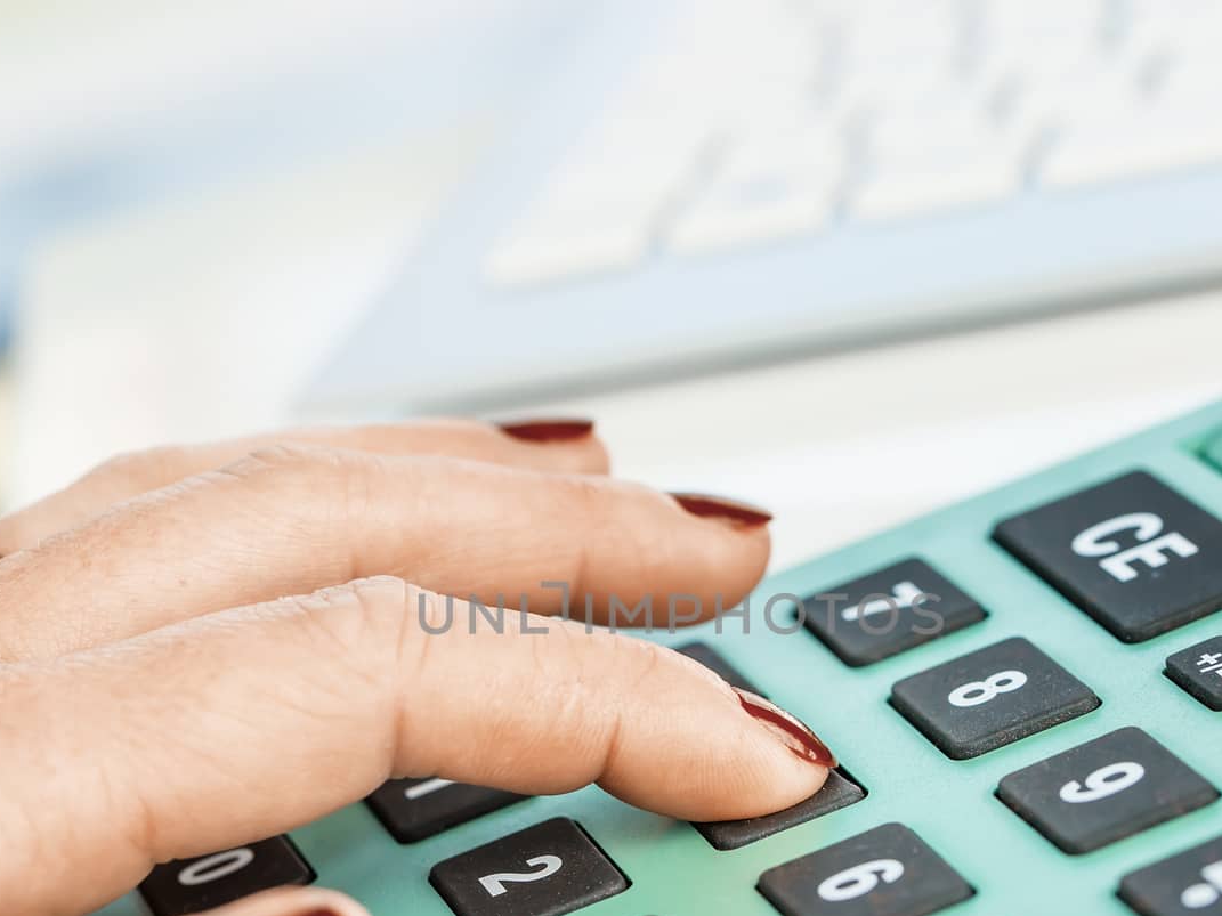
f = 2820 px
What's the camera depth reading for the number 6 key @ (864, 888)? 9.0 inches
